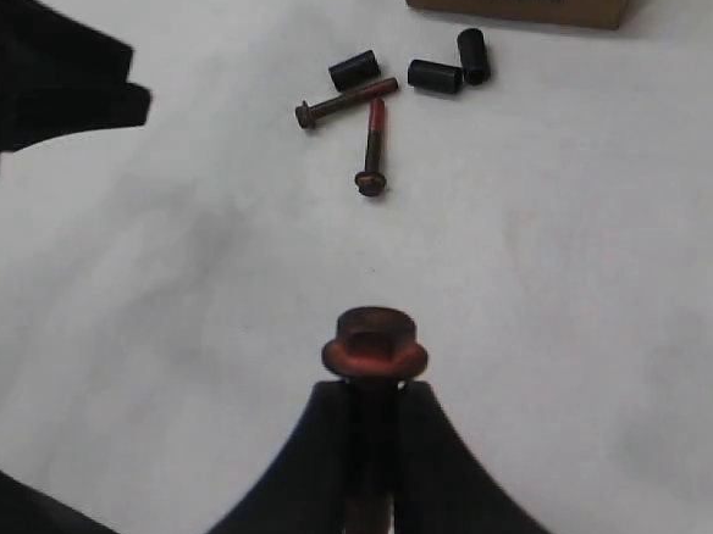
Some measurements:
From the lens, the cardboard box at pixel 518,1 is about 362 mm away.
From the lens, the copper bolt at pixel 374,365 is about 103 mm away.
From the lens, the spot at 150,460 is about 349 mm away.
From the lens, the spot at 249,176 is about 389 mm away.
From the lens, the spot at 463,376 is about 310 mm away.
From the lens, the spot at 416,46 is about 388 mm away.
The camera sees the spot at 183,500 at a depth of 335 mm.
